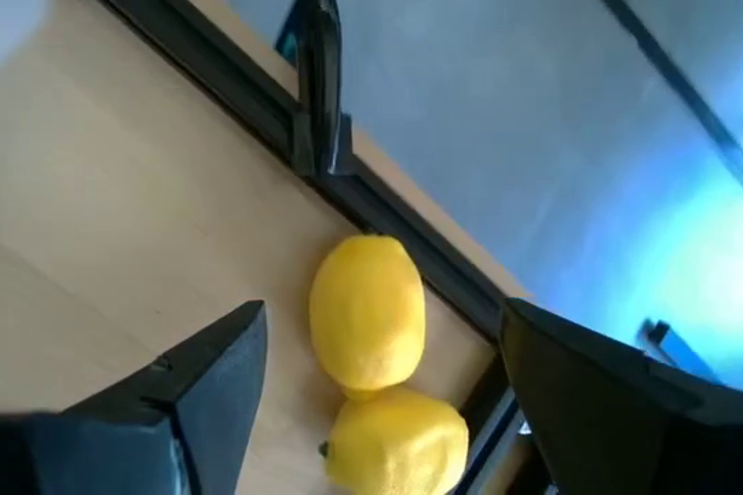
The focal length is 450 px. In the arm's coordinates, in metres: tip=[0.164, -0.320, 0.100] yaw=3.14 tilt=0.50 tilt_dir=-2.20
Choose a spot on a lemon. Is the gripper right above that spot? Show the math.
Lemon: pixel (368, 290)
Where the gripper would land: (293, 293)
Gap right in the picture ≈ 0.024 m
Gap up in the picture ≈ 0.003 m
Picture right, in the arm's axes = (cos(yaw), sin(yaw)) = (cos(3.14), sin(3.14)) = (-1.000, 0.002)
Picture up, in the arm's axes = (-sin(yaw), cos(yaw)) = (-0.002, -1.000)
Move = gap right · picture right + gap up · picture up = 0.024 · (-1.000, 0.002) + 0.003 · (-0.002, -1.000) = (-0.024, -0.003) m
New position = tip + move = (0.164, -0.320) + (-0.024, -0.003) = (0.140, -0.323) m
Length of the move = √((-0.024)² + (-0.003)²) = 0.024 m
Lined up (within 0.02 m)? 0.024 ≥ 0.02, so no
